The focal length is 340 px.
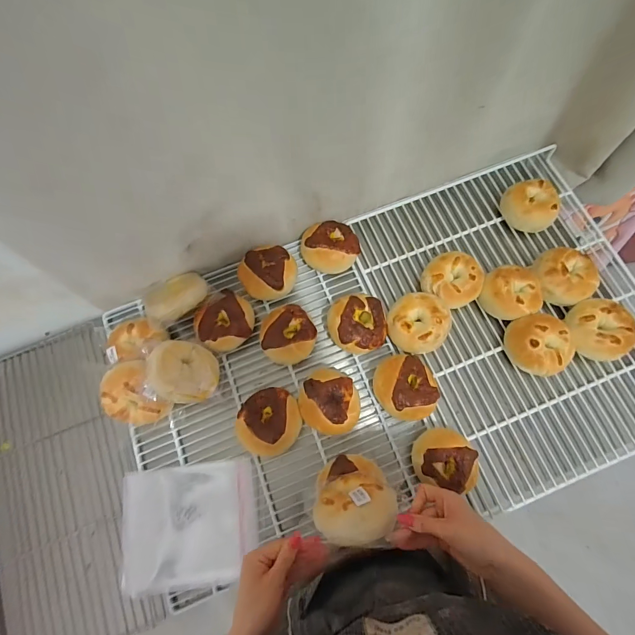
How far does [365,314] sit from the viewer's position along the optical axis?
23.31 inches

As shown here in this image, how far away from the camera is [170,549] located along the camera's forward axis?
52.4 centimetres

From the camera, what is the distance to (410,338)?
58.3cm

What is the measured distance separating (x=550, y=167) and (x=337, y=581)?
2.770 feet

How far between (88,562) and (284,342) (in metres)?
0.47

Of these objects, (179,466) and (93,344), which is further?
(93,344)

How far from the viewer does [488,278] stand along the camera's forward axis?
60.9 centimetres

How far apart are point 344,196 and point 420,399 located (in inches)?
14.59

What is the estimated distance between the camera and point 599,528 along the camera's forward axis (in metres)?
1.10

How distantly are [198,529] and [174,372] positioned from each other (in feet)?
0.85

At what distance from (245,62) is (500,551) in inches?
23.84

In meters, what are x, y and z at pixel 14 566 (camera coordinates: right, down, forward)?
(-0.481, 0.397, 0.527)

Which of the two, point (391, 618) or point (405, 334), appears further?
point (405, 334)

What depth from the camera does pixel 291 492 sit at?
1.849 feet

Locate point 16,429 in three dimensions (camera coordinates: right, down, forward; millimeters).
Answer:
(-527, 199, 595)

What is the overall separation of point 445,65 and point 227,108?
0.30 metres

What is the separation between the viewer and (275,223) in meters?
0.62

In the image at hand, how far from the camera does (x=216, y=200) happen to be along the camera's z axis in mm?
519

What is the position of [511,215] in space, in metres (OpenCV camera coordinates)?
(0.376, -0.195, 0.652)

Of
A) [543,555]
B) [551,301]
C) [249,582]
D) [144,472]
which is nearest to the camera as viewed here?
[249,582]

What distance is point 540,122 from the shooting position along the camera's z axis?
24.90 inches

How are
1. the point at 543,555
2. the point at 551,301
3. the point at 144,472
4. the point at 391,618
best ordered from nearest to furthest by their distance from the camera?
the point at 391,618, the point at 144,472, the point at 551,301, the point at 543,555

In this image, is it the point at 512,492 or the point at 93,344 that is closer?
the point at 512,492
